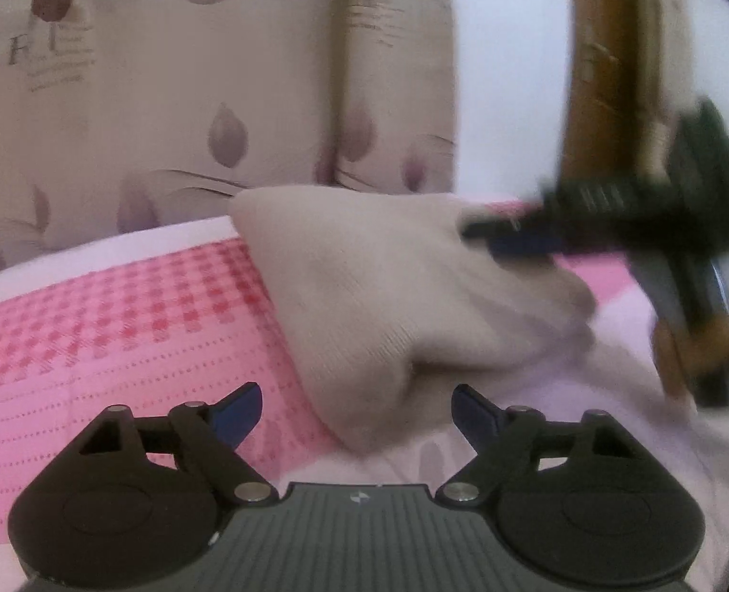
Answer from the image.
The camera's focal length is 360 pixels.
The pink checked bedcover at (x=124, y=329) is at a depth of 20.1 cm.
Comparing point (x=572, y=65) and the leaf-print curtain at (x=219, y=105), the more distant object is point (x=572, y=65).
Of point (x=645, y=364) and point (x=365, y=65), the more distant from the viewpoint is point (x=365, y=65).
The camera's distance to point (x=597, y=418) comes out to 7.9 cm.
